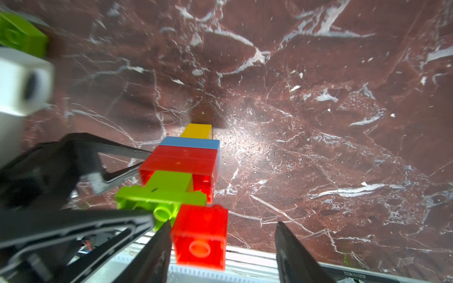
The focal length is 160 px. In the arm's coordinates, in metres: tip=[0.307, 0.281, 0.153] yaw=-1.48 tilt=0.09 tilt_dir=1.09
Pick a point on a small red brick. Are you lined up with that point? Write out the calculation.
Small red brick: at (201, 235)
Spot straight below the gripper: (224, 229)
Error right in the picture ~ -0.013 m
Error up in the picture ~ 0.000 m
Picture right, in the arm's axes = (cos(yaw), sin(yaw)) = (cos(-1.48), sin(-1.48)) = (0.091, -0.996)
Picture up, in the arm's axes = (-sin(yaw), cos(yaw)) = (0.996, 0.091)
Move = error right * picture right + error up * picture up = -0.013 * (0.091, -0.996) + 0.000 * (0.996, 0.091) = (-0.001, 0.013) m
Target = tip + move = (0.307, 0.281) + (-0.001, 0.013) = (0.306, 0.294) m
Length of the move = sqrt((-0.001)**2 + 0.013**2) = 0.013 m
Lined up (within 0.02 m)? 0.013 < 0.02, so yes
